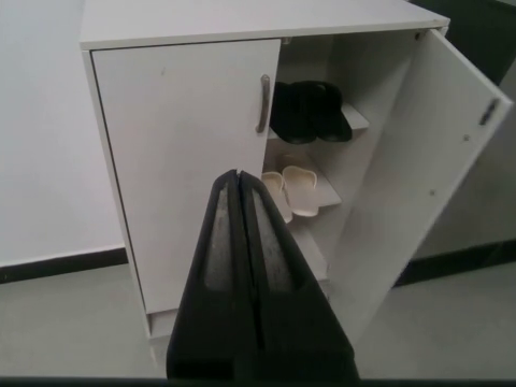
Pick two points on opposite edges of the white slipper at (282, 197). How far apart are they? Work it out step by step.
Physical size ≈ 13.1 cm
Endpoints: (268, 172), (292, 215)
Apparent size = √((292 − 268)² + (215 − 172)²) = 49 px
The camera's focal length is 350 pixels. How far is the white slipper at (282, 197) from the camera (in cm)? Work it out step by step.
Depth = focal length × physical size / apparent size = 350 × 13.1 / 49 = 93.6 cm
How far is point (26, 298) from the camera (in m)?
1.155
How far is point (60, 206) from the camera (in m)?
1.046
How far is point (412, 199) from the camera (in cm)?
69.4
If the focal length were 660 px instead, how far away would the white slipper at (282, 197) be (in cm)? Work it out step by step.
Depth = focal length × physical size / apparent size = 660 × 13.1 / 49 = 176.4 cm
